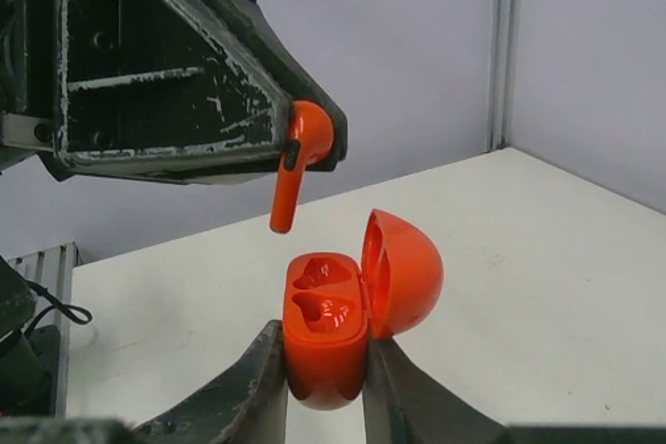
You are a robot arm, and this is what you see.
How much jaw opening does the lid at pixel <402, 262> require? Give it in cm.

Approx. 2.1 centimetres.

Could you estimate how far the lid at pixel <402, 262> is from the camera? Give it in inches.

Approx. 4.6 inches.

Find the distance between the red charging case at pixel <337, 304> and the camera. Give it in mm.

Approx. 131 millimetres.

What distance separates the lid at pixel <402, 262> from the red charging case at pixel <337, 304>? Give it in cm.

Approx. 2.3 centimetres.

